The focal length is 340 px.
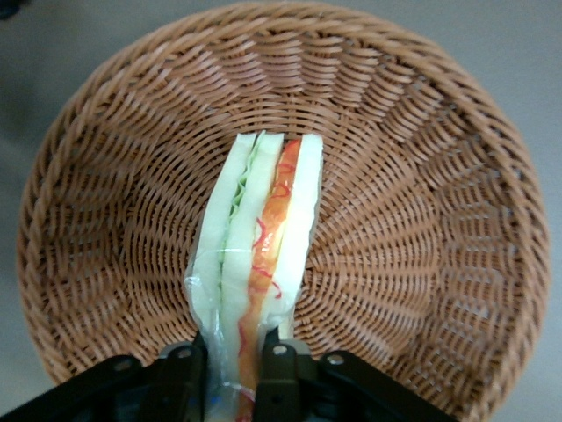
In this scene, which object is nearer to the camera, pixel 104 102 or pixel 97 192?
pixel 104 102

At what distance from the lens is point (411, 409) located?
0.09m

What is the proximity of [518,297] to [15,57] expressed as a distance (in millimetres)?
341

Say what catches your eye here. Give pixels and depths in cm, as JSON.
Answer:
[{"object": "basket", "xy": [421, 220], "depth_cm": 22.0}, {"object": "sandwich", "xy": [259, 255], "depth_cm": 14.6}]

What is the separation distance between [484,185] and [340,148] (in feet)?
0.28

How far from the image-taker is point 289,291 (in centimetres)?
14.5

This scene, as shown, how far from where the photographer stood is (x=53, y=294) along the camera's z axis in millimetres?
197

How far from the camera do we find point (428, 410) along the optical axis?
3.49 inches

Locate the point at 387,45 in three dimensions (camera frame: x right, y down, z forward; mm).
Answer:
(50, -82, 164)

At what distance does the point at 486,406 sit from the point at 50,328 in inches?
10.08

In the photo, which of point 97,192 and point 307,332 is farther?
point 307,332

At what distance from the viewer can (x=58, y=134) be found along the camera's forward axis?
17.5 cm

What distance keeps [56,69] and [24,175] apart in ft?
0.25

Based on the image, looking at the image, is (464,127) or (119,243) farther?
(119,243)

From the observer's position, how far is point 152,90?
0.18m

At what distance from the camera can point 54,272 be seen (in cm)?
19.8

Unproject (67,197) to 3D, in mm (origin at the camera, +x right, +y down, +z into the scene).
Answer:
(-122, -10, 191)

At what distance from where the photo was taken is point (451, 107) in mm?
174
